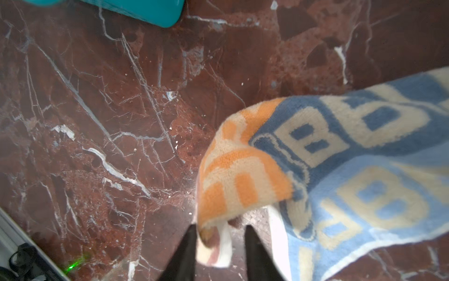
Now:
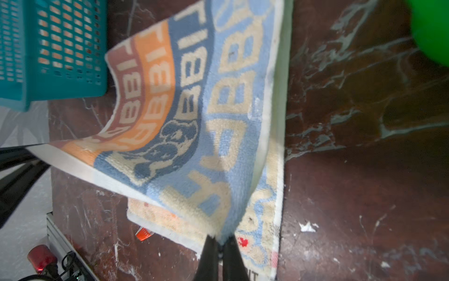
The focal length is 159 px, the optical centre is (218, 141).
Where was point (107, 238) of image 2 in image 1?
[114, 249]
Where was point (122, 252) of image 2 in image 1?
[145, 275]
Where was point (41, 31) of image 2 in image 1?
out of view
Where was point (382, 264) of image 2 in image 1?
out of view
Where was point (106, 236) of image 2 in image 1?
[114, 246]
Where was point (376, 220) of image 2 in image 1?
out of view
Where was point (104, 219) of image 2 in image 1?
[114, 223]
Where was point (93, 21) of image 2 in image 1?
out of view
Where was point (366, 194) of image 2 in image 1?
out of view
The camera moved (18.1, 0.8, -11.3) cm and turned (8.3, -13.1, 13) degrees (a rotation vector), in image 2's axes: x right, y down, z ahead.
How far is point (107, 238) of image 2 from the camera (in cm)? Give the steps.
In image 1: (114, 249)
Lens distortion: small, but non-square pixels can throw off triangulation
Depth ≈ 33.9 cm
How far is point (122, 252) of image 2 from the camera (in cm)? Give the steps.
In image 1: (145, 275)
Lens distortion: small, but non-square pixels can throw off triangulation
Depth ≈ 31.0 cm
